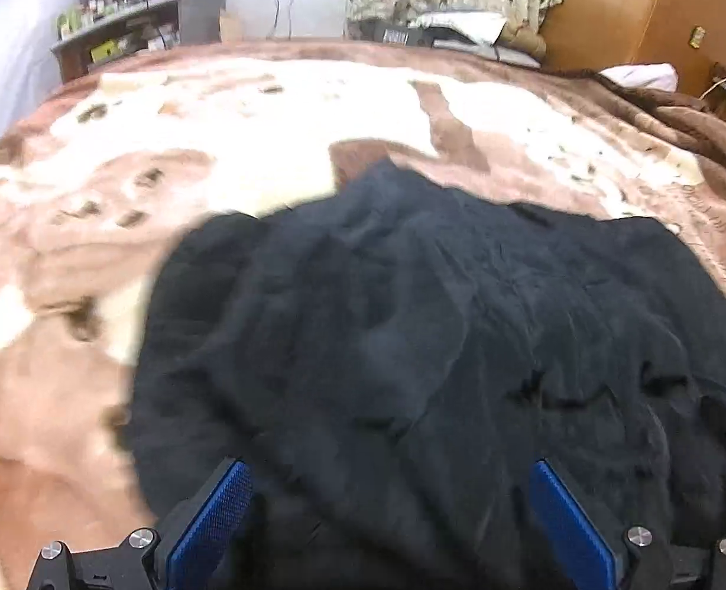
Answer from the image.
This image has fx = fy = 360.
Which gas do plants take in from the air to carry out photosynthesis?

Plants take in carbon dioxide for photosynthesis.

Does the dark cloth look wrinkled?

Yes, it has visible creases.

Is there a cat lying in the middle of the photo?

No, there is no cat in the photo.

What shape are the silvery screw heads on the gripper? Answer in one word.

Round

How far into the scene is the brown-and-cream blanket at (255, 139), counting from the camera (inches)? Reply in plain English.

Roughly 15.5 inches from the viewpoint.

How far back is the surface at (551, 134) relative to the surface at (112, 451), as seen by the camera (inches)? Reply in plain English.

by 13.3 inches

